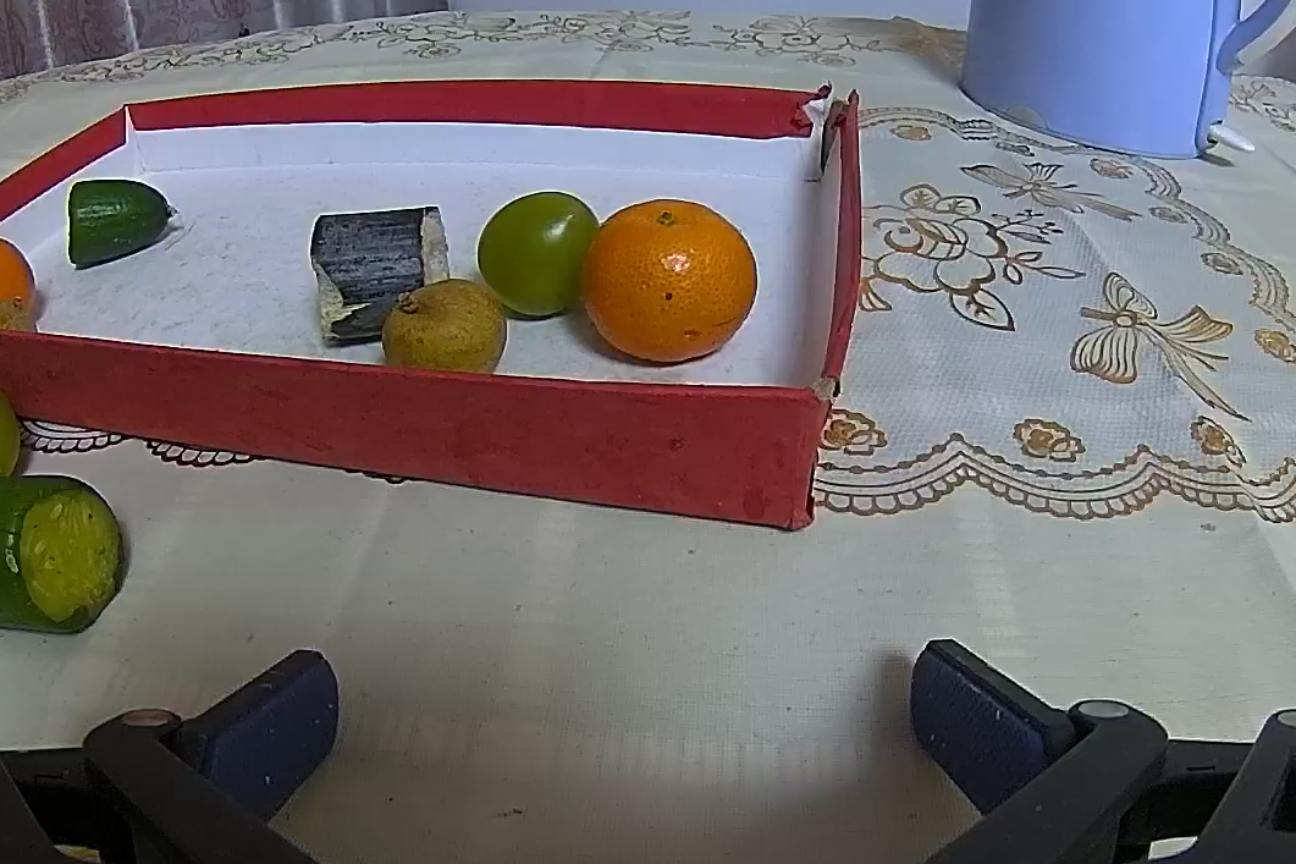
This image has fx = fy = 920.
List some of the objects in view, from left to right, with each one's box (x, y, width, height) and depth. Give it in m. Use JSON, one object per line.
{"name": "green cucumber piece", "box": [67, 178, 105, 91], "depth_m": 0.282}
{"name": "brown round fruit", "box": [382, 279, 124, 94], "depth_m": 0.211}
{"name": "green round fruit", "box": [478, 192, 121, 126], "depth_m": 0.236}
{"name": "orange fruit", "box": [580, 199, 177, 164], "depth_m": 0.213}

